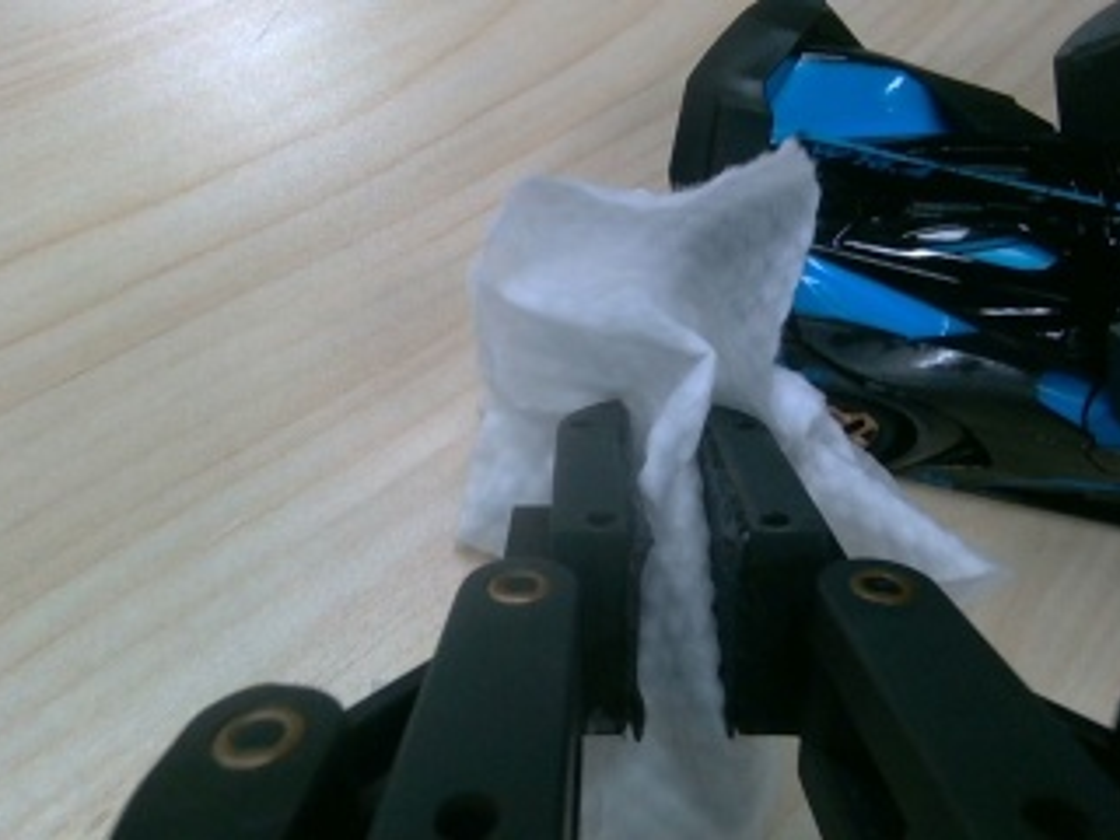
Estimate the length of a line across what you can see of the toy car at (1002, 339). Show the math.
Physical span ≈ 5.7 cm
Opposite edges: (954, 484), (1074, 130)
Span in pixels = sqrt((1074 - 954)^2 + (484 - 130)^2) = 374 px
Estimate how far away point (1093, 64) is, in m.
0.112
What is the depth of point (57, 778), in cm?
9.2
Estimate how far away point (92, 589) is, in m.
0.102
